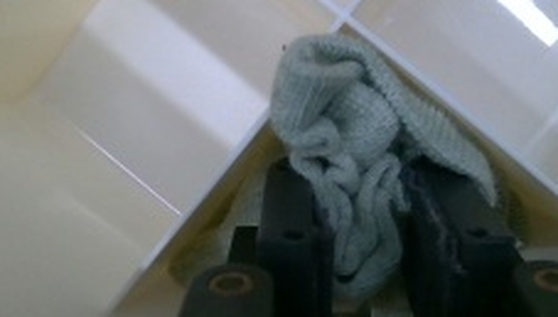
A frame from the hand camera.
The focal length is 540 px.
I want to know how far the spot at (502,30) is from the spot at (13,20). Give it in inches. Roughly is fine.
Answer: 4 inches
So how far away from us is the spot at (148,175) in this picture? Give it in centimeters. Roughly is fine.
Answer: 14 centimeters
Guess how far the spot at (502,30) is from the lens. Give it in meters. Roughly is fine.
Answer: 0.13 meters
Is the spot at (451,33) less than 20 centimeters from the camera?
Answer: Yes
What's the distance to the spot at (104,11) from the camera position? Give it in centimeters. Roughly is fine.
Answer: 14 centimeters
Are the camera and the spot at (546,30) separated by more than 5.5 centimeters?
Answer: Yes
